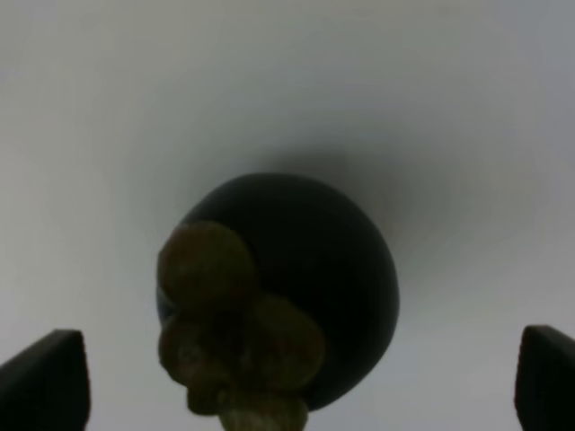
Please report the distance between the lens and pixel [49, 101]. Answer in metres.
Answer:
The depth is 0.165 m.
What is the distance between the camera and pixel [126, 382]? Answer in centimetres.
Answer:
Its depth is about 19.2 cm.
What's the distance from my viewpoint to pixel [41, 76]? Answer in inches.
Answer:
That's 6.4 in.
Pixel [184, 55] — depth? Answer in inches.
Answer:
6.3 in from the camera.
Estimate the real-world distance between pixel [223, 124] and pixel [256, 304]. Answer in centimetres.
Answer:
6.7 cm
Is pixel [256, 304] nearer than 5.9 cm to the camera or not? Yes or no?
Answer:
no
